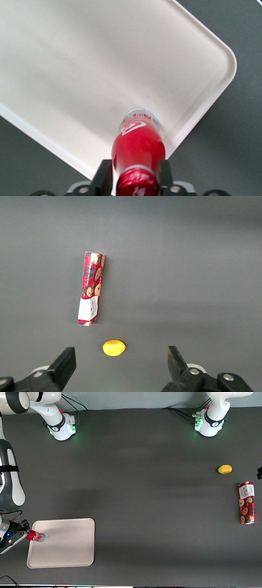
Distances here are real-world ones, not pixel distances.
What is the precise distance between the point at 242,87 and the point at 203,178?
0.144 m

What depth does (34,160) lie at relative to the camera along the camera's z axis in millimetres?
311

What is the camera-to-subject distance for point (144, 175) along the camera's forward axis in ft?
0.424

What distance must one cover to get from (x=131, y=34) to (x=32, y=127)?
0.183 meters

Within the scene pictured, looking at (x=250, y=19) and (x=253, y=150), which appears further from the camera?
(x=253, y=150)

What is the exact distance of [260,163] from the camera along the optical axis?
0.319 meters

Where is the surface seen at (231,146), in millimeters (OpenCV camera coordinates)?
(147, 72, 316)

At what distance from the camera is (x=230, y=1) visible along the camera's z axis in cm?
29.4

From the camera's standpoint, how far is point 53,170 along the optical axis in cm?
31.3

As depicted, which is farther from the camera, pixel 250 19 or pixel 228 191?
pixel 228 191

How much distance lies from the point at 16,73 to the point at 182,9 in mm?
234

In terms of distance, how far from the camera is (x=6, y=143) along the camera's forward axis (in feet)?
1.012

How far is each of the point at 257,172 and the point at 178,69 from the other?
197mm

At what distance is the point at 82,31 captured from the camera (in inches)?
11.59

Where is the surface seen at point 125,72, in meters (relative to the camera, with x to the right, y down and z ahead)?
(-0.007, -0.034, 0.301)

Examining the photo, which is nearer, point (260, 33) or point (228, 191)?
point (260, 33)

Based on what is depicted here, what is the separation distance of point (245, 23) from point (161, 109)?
0.554ft

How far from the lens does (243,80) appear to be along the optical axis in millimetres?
306

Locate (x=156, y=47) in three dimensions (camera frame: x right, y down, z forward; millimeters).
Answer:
(34, -68, 298)

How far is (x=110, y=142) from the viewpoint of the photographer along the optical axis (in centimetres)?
31.0

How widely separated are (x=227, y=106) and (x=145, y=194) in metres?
0.230
